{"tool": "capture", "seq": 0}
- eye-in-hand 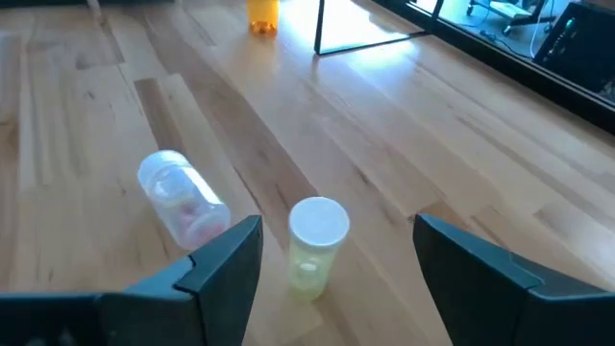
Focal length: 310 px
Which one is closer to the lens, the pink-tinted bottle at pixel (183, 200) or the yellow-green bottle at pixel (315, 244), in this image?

The closer one is the yellow-green bottle.

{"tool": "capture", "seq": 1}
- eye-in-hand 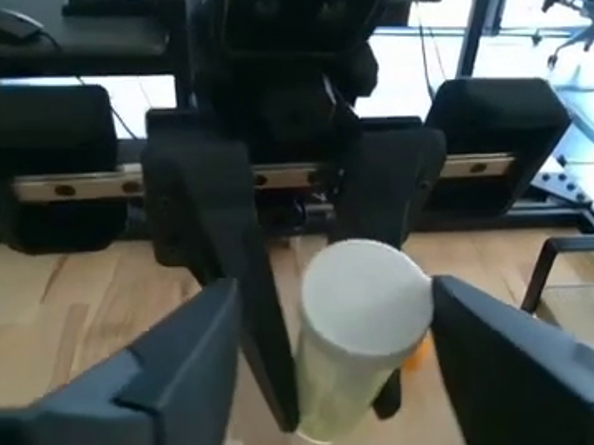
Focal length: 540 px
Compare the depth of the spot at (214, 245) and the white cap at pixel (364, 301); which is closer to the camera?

The white cap at pixel (364, 301).

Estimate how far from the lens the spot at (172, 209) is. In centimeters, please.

I'd estimate 16.6 cm.

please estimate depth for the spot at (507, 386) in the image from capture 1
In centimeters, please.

7.7 cm from the camera.

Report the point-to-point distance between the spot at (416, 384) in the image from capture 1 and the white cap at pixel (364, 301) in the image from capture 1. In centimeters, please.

Best guess: 33.9 cm.

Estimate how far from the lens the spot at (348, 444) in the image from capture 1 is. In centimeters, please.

Approximately 37.5 cm.

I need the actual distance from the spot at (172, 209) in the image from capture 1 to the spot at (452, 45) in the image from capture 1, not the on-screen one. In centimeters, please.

360.9 cm or so.

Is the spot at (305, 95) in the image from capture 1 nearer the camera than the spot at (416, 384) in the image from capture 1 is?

yes

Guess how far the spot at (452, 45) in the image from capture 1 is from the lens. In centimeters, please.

Roughly 342.9 cm.

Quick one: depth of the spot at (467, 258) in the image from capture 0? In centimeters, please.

Roughly 7.6 cm.

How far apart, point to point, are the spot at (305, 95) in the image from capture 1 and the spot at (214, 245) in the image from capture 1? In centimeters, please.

I get 6.0 cm.

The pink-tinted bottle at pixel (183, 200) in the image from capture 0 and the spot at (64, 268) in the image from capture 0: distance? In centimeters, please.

7.3 cm or so.

